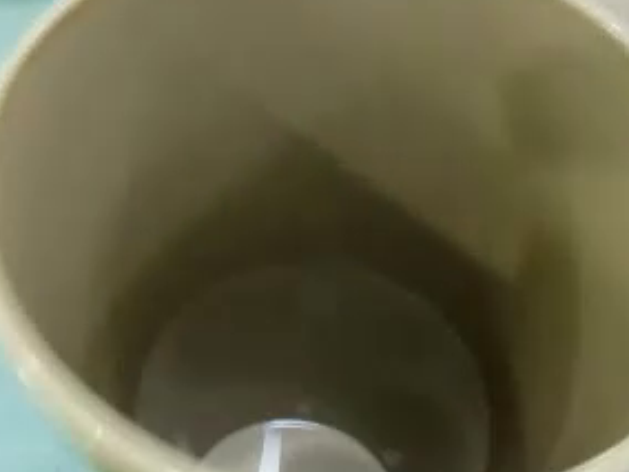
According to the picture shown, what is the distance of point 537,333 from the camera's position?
13.6 cm

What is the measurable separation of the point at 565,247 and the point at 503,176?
1.6 cm

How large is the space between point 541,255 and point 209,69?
2.42 inches

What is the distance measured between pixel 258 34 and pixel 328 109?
0.067ft

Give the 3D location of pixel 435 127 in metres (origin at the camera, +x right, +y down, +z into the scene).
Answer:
(0.020, -0.018, 0.131)

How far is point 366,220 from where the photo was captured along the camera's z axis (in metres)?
0.153

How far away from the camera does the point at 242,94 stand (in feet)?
0.417

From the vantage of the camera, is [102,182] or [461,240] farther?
[461,240]

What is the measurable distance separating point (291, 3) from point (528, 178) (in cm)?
4.6

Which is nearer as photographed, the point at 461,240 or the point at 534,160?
the point at 534,160

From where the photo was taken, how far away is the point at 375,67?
12.6cm

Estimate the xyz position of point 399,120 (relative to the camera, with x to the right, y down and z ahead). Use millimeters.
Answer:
(14, -19, 133)

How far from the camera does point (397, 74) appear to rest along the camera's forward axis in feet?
0.412

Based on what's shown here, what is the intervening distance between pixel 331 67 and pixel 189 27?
0.082 feet

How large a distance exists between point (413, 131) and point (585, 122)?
0.032 m

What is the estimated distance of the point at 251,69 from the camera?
0.407 feet

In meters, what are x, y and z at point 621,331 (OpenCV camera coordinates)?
(0.044, 0.014, 0.109)

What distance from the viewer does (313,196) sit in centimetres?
15.0

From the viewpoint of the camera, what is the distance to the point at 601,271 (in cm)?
11.5

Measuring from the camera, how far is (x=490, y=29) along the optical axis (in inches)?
4.47
